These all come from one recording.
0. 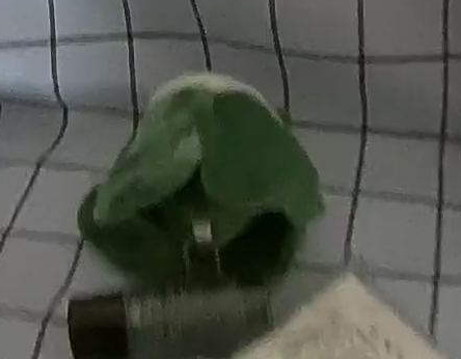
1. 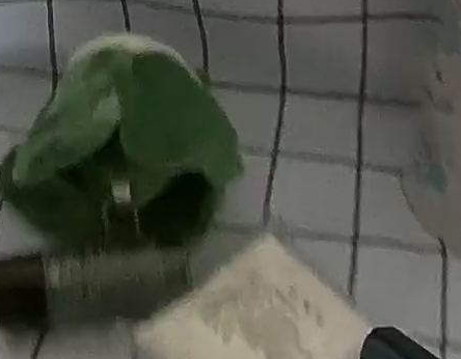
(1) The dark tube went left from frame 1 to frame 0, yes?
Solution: no
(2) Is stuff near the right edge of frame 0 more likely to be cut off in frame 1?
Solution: no
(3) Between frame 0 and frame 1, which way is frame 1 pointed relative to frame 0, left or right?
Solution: right
